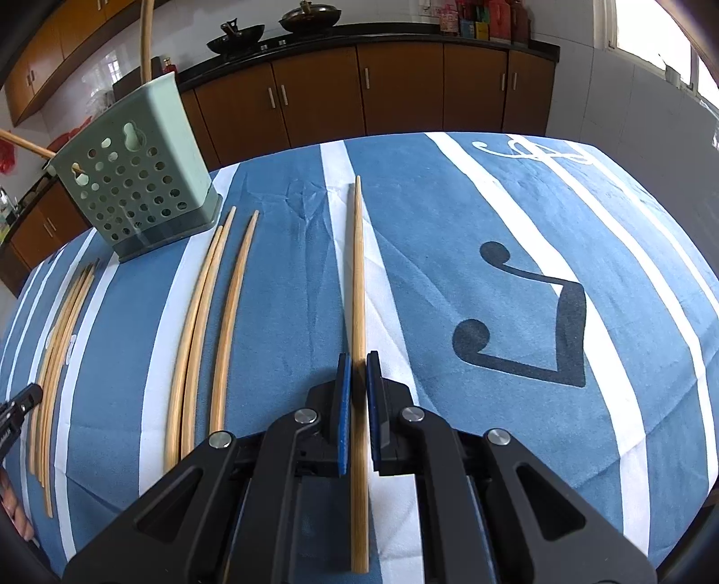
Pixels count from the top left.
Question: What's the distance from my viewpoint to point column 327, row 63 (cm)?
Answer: The estimated depth of point column 327, row 63 from the camera is 92.9 centimeters.

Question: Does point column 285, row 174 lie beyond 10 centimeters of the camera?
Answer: yes

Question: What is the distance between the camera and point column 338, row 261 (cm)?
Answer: Point column 338, row 261 sits 18.0 centimeters from the camera.

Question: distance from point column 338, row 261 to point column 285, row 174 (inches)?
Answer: The distance from point column 338, row 261 to point column 285, row 174 is 5.8 inches.

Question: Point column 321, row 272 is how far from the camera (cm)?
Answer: The estimated depth of point column 321, row 272 from the camera is 17.5 centimeters.

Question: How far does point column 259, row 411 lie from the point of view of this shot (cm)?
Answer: From the lens, point column 259, row 411 is about 12.3 centimeters away.

